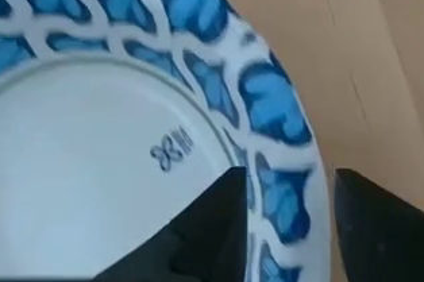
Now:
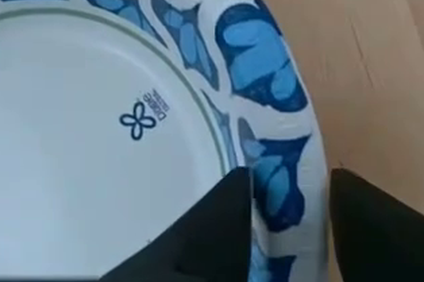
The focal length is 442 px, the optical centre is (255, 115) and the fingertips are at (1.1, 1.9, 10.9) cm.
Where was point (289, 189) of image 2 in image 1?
[297, 210]
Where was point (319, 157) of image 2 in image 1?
[322, 184]
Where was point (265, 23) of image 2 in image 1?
[278, 76]
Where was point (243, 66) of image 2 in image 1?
[260, 110]
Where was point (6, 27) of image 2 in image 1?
[56, 73]
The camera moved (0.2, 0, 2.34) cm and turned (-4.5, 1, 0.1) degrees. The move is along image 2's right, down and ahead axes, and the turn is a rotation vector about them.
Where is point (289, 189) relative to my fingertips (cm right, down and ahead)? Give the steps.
In image 1: (297, 210)
Lens distortion: small
Corrected for the turn = (297, 210) rotated by (4.5, -1, -0.1) degrees = (289, 174)
Shift in y = 174 - 189 = -15 px
Pixels from centre = 174 - 115 = 59 px
Depth = (focal length · move down - pixels from centre · move ahead) / shift = (442 · 0 - 59 · 2.34) / (-15) = (0 - 138.06) / (-15) = -138.06 / (-15) = 9.2 cm
Right of the camera = (x - centre x) · depth / focal length = (289 - 255) · 9.2 / 442 = 0.7 cm
Down from the camera = (y - centre y) · depth / focal length = (189 - 115) · 9.2 / 442 = 1.5 cm
Offset = (right, down, depth) - fingertips = (0.7, 1.5, 9.2) - (1.1, 1.9, 10.9) = (-0.4, -0.4, -1.7) cm
Between the fingers? yes
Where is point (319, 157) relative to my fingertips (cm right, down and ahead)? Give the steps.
In image 1: (322, 184)
Lens distortion: small
Corrected for the turn = (322, 184) rotated by (4.5, -1, -0.1) degrees = (314, 149)
Shift in y = 149 - 157 = -8 px, too small to triangulate
Depth by eye ≈ 9.5 cm
Right of the camera = (x - centre x) · depth / focal length = (319 - 255) · 9.5 / 442 = 1.4 cm
Down from the camera = (y - centre y) · depth / focal length = (157 - 115) · 9.5 / 442 = 0.9 cm
Offset = (right, down, depth) - fingertips = (1.4, 0.9, 9.5) - (1.1, 1.9, 10.9) = (0.3, -1.0, -1.4) cm
Between the fingers? maybe
